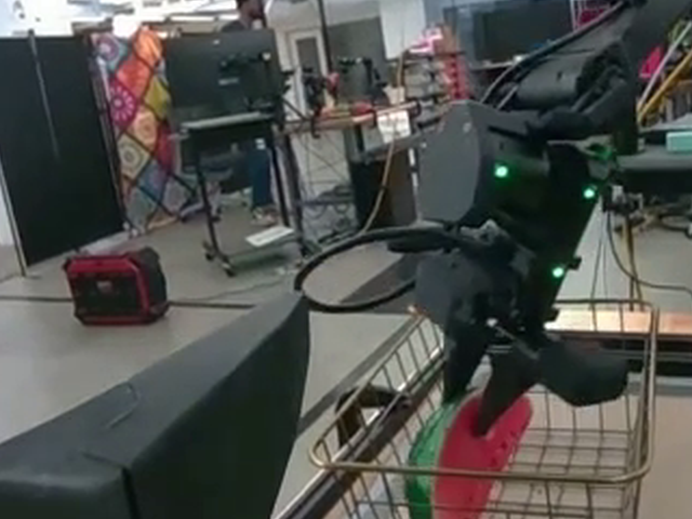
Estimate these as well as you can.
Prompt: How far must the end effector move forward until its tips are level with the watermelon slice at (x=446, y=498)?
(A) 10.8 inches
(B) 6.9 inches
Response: (A) 10.8 inches

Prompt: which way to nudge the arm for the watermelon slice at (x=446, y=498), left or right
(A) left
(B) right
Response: (A) left

